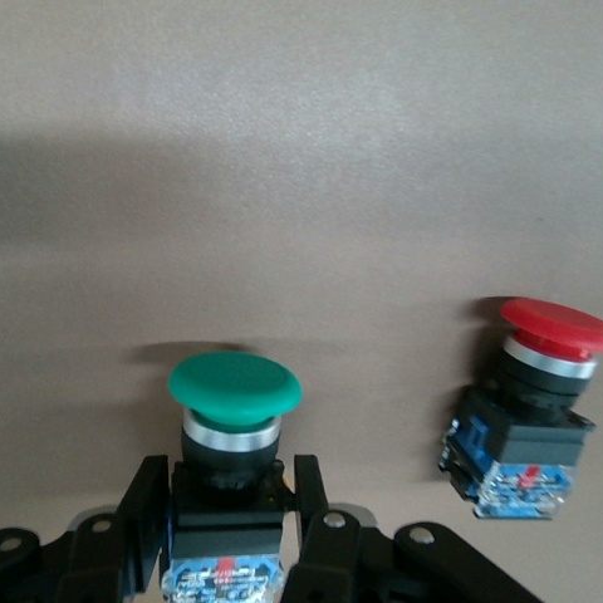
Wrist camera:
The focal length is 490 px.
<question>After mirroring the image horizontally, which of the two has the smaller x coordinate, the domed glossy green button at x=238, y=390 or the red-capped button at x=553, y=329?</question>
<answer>the red-capped button</answer>
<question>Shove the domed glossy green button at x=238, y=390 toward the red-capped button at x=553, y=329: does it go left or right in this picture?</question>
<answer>right</answer>
